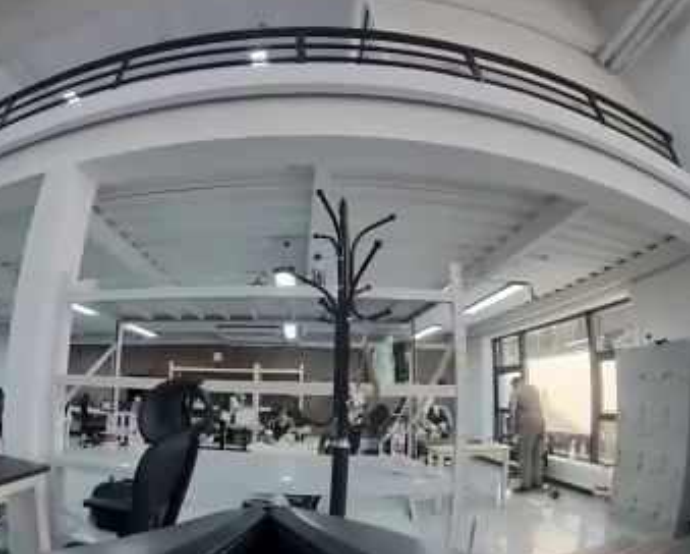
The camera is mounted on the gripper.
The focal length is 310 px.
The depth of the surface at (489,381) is 4995 mm.
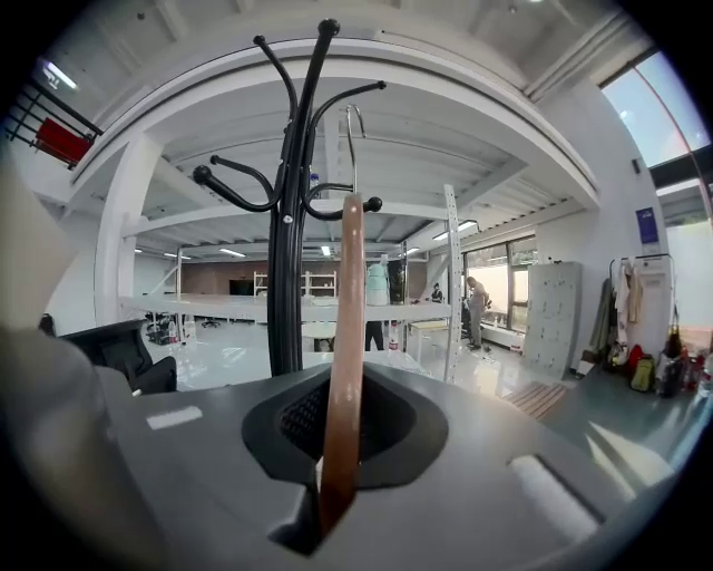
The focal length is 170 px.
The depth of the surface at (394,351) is 1170 mm.
